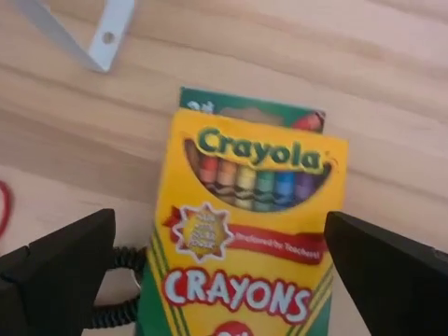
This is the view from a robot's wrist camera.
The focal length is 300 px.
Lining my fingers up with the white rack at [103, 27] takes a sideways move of 0.061 metres left.
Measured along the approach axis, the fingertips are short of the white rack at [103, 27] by 0.083 metres.
